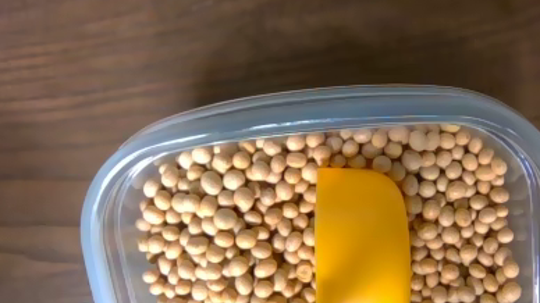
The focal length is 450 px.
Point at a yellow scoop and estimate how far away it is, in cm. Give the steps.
Pixel: (361, 228)
Edge pixels: (316, 298), (408, 298)
Apparent span = 408 - 316 = 92 px
Real span ≈ 3.1 cm
Depth = focal length * real span / apparent span = 450 * 3.1 / 92 = 15.2 cm
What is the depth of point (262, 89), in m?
0.207
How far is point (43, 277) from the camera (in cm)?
23.9
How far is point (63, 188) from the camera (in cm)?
22.6
